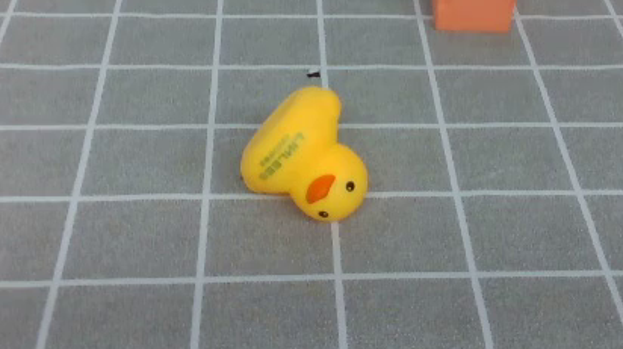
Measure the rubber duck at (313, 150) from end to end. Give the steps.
Real span: about 4.3 cm
Endpoints: (261, 126), (367, 175)
Span in the image = sqrt((367 - 261)^2 + (175 - 126)^2) = 117 px
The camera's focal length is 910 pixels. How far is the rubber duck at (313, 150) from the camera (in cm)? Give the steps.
Depth = focal length * real span / span in the image = 910 * 4.3 / 117 = 33.4 cm
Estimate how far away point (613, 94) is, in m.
0.42
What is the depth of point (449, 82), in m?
0.42
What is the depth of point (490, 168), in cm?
37.5
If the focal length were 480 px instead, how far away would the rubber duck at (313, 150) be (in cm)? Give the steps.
Depth = focal length * real span / span in the image = 480 * 4.3 / 117 = 17.6 cm
